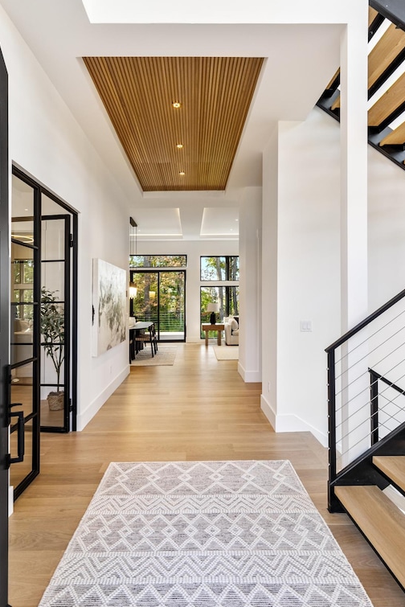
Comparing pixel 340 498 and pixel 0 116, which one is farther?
pixel 340 498

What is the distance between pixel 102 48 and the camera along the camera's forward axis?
2885 millimetres

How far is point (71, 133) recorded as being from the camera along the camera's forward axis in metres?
3.85

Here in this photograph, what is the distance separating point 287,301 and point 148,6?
106 inches

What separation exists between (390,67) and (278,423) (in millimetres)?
3111

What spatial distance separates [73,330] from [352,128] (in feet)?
9.74

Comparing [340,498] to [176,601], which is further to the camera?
[340,498]

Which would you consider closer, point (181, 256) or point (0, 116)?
point (0, 116)

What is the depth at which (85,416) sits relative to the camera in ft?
14.7

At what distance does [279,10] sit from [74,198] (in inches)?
90.0

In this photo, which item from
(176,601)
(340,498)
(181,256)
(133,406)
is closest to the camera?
(176,601)

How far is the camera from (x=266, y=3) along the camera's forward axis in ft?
8.58

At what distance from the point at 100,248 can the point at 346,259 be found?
3.25 m

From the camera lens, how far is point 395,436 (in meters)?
2.68

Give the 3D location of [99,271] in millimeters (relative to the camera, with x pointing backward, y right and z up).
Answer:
(-4846, -1134, 358)

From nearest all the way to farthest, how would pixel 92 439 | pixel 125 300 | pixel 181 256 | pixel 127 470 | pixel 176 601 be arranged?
pixel 176 601
pixel 127 470
pixel 92 439
pixel 125 300
pixel 181 256

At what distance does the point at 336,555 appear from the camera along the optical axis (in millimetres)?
2332

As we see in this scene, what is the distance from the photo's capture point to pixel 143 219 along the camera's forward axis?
10211 millimetres

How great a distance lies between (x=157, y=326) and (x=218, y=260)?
2602 mm

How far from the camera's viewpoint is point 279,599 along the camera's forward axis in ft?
6.62

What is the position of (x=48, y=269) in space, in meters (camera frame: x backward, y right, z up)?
(-4.28, -1.50, 0.33)

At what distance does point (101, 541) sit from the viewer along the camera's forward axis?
2.45 m

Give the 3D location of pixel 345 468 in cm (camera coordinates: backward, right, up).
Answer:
(-276, 85, -98)
